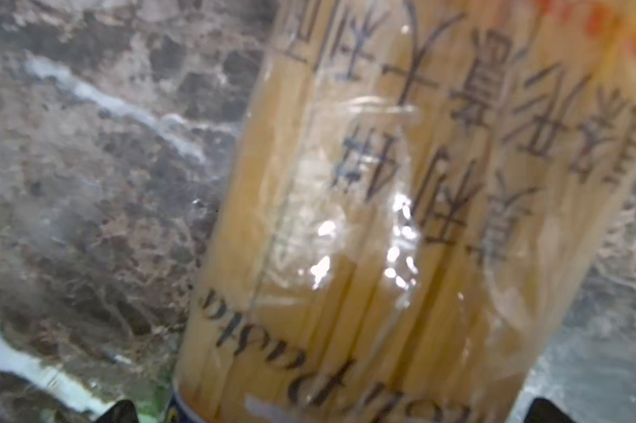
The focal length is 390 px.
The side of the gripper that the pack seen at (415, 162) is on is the right.
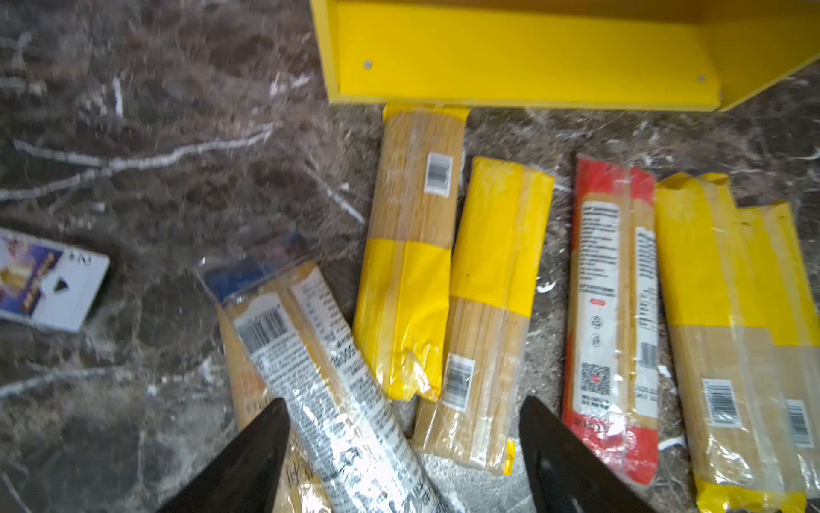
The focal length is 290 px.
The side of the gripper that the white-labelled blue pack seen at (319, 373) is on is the left.
